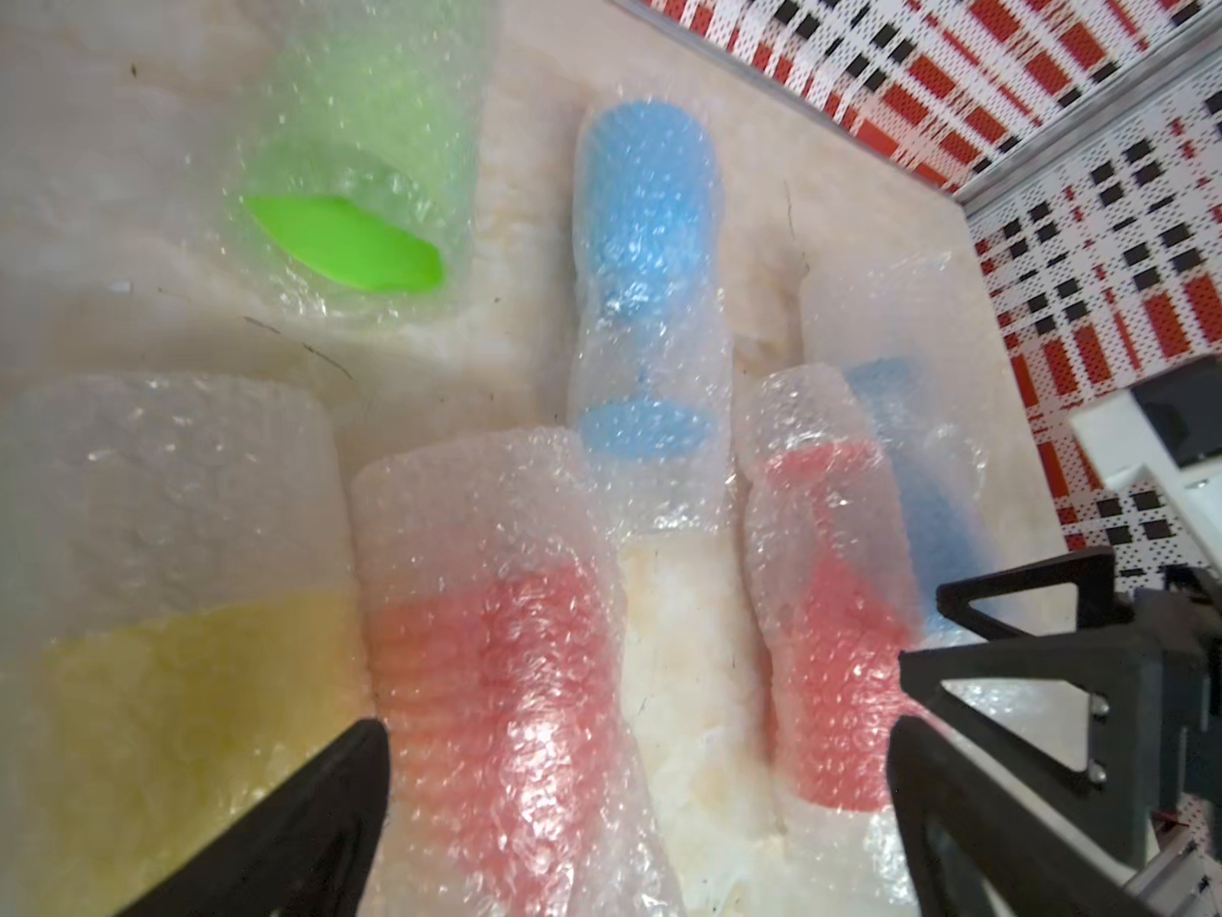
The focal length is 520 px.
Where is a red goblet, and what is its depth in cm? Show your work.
Location: (845, 681)
Opposite edges: (779, 628), (911, 625)
Size in pixels = sqrt((911 - 779)**2 + (628 - 625)**2) = 132 px
True size ~ 6.6 cm
Depth = focal length * true size / size in pixels = 520 * 6.6 / 132 = 26.0 cm
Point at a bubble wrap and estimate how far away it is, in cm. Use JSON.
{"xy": [156, 476], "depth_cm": 12.8}
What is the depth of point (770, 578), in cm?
29.8
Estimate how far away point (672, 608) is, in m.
0.287
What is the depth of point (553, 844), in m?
0.157
